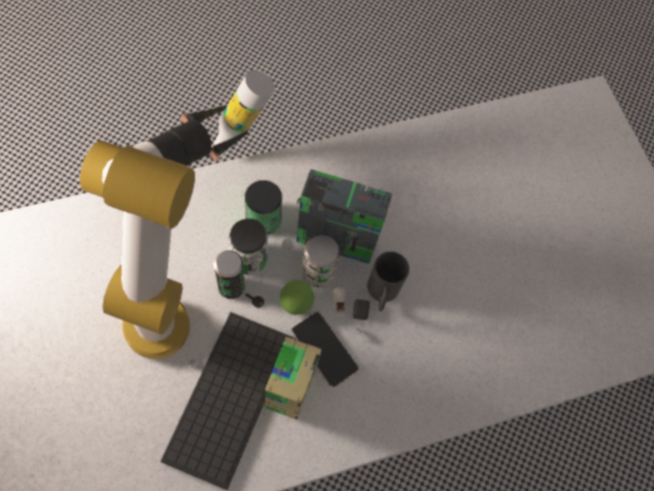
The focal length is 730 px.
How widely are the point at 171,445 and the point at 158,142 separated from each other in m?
0.541

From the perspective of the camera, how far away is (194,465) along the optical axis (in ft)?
4.219

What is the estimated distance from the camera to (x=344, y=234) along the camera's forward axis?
4.532 feet

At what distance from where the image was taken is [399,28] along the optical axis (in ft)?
8.290

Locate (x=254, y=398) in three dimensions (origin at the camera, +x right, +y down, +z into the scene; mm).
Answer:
(-133, 281, 1340)

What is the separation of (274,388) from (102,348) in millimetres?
380

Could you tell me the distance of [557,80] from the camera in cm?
249.3

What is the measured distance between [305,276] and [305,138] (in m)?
0.988

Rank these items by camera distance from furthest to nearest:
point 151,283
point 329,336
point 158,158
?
point 329,336 → point 151,283 → point 158,158

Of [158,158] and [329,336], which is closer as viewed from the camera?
[158,158]

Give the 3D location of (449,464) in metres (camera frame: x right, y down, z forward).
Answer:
(0.331, 0.591, 1.968)

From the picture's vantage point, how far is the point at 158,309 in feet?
3.875

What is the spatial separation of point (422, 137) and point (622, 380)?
0.647 meters

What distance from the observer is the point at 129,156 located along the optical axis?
103.2cm

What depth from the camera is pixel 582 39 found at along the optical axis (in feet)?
8.435

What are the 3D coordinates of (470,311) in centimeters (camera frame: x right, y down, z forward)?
(28.7, 13.2, 145.6)

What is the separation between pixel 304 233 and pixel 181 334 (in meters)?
0.306

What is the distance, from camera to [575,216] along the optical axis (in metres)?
1.558

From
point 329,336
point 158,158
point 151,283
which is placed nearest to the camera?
point 158,158

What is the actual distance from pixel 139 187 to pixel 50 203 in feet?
1.795

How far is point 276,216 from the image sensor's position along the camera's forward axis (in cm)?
142.5

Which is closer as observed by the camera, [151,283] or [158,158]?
[158,158]
